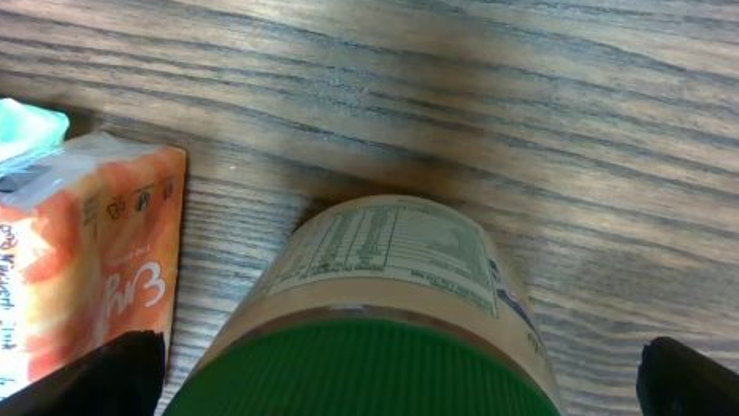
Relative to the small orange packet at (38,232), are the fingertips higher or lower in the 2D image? Lower
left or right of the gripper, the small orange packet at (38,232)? Left
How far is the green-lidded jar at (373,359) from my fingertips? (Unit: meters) 0.031 meters
